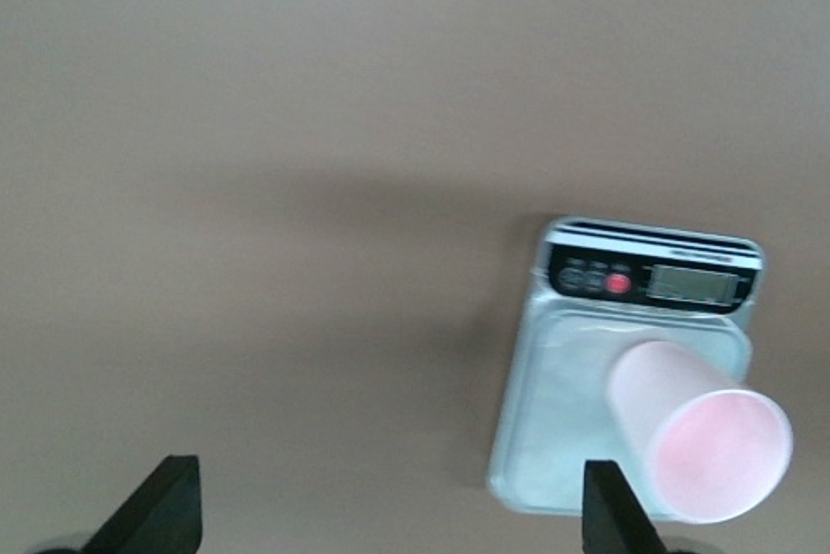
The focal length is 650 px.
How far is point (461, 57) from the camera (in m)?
0.372
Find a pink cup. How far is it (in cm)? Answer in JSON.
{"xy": [688, 454], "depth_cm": 33.3}
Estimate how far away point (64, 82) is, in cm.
35.4
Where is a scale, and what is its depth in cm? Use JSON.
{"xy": [614, 287], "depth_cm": 39.9}
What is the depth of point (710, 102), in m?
0.394
